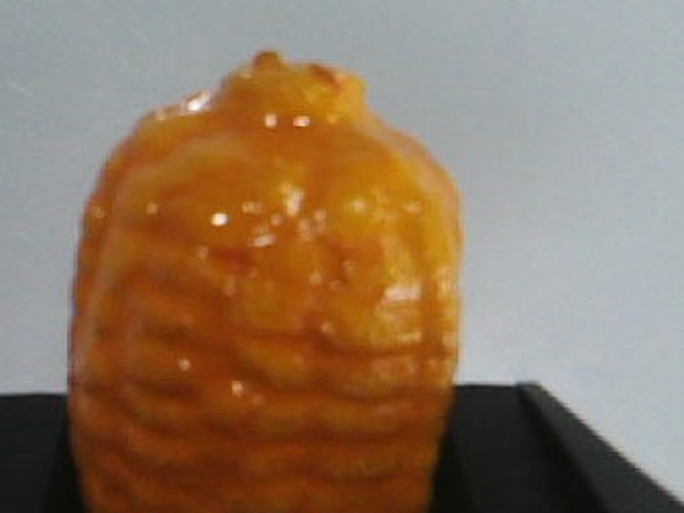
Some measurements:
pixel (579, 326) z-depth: 8 inches
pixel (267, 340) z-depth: 4 inches
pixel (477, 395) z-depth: 4 inches
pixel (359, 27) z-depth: 8 inches
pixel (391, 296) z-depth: 4 inches
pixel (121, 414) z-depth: 4 inches
